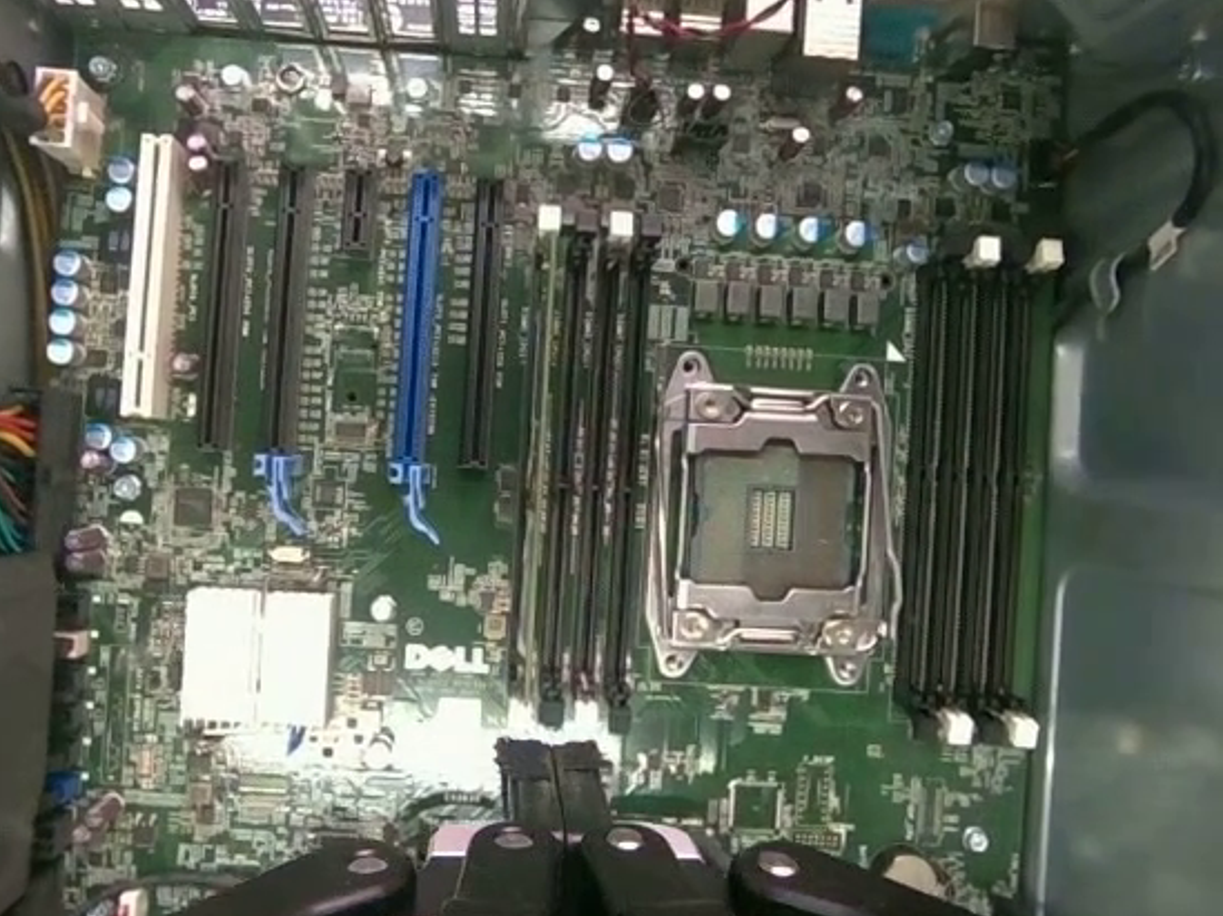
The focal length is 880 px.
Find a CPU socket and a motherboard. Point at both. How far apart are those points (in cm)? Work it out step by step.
CPU socket: at (769, 504), depth ≈ 27.9 cm
Motherboard: at (571, 393), depth ≈ 27.9 cm
Gap across the image ≈ 7.2 cm
Depth gap = 27.9 - 27.9 = 0.0 cm
Total distance = √(gap across the image² + depth gap²) = √(7.2² + 0.0²) = 7.2 cm
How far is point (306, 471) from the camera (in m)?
0.277
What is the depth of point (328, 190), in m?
0.279
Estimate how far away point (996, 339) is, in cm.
28.2
